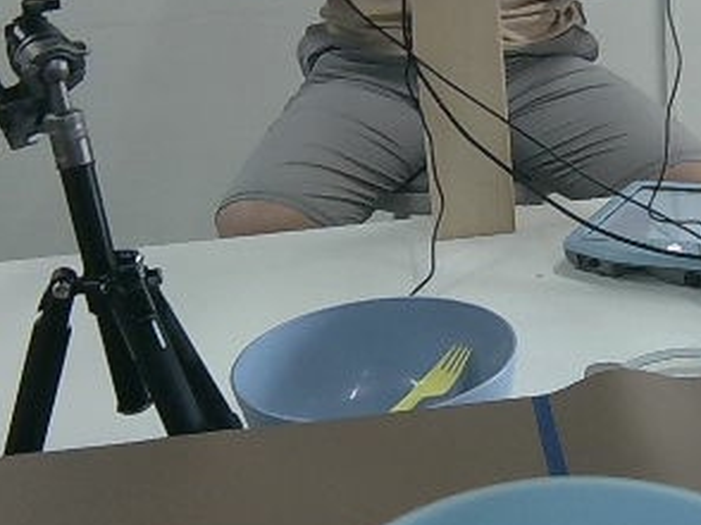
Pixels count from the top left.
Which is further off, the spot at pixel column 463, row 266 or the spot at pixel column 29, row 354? The spot at pixel column 463, row 266.
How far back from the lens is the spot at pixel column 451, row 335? 821 mm.
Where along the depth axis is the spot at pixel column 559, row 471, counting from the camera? 576 mm.
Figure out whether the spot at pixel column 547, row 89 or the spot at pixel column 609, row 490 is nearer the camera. The spot at pixel column 609, row 490.
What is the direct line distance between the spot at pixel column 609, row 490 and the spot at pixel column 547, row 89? 1348 mm.
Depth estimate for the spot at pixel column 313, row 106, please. 1533 mm.
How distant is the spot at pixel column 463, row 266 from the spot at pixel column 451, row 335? 336 mm.
